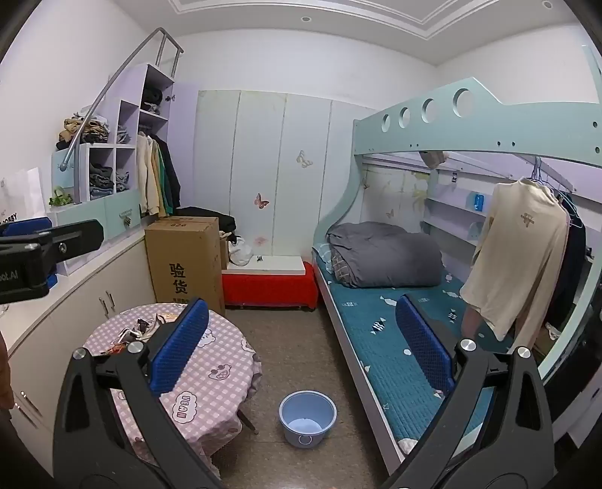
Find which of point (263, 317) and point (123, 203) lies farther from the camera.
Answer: point (263, 317)
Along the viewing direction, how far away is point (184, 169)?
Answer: 1.76 meters
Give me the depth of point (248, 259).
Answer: 1.93 meters
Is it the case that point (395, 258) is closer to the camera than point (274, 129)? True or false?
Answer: true
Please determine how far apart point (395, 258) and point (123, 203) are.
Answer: 1.85 meters
